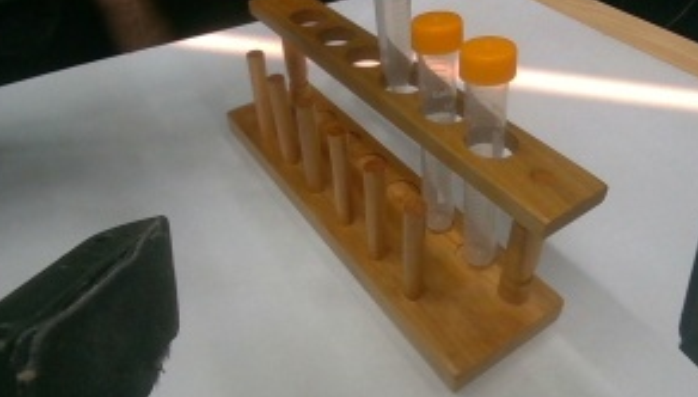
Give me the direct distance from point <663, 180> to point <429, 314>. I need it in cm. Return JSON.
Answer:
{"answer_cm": 18.9}
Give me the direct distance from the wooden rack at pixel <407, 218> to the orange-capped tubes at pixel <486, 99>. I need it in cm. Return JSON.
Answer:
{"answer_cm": 5.5}
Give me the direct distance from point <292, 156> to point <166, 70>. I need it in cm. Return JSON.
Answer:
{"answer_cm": 19.2}
